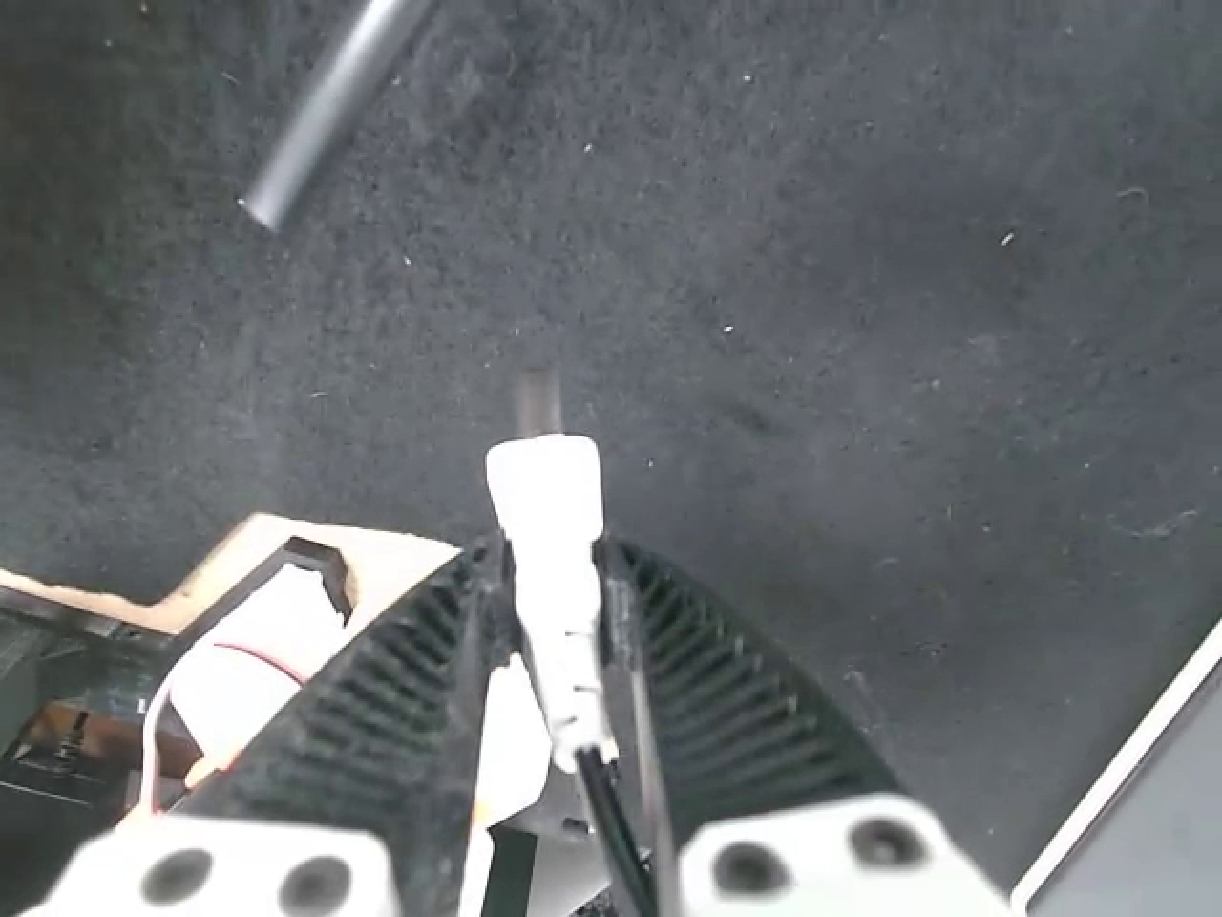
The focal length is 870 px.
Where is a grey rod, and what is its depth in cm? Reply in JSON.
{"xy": [335, 106], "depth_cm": 17.2}
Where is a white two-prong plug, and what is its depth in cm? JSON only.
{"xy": [545, 518], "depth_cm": 12.5}
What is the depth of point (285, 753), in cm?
8.9
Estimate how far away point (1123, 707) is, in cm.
23.6
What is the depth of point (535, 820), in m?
0.279
